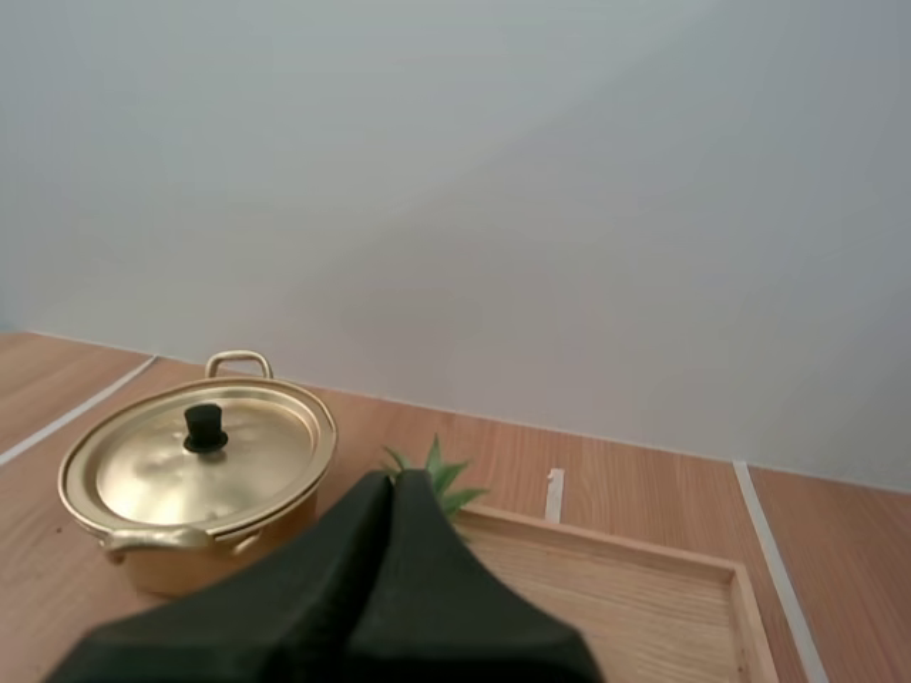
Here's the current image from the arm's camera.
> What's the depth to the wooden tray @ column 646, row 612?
about 38.9 cm
